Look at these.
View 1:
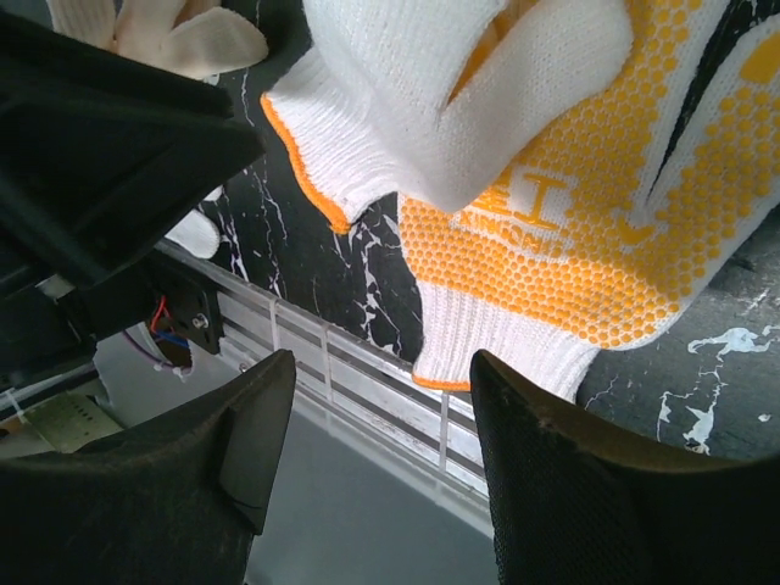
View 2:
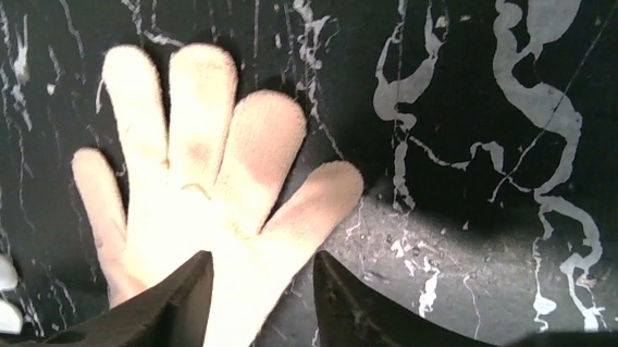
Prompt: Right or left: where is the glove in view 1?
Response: right

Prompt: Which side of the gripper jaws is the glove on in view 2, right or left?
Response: left

